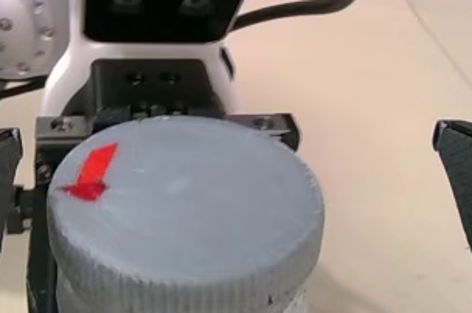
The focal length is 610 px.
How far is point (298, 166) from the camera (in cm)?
10.6
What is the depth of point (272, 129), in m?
0.180
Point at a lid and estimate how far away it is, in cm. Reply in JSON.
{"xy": [188, 219], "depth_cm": 9.4}
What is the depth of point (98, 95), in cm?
17.3
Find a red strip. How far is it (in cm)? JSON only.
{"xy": [89, 188], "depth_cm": 9.9}
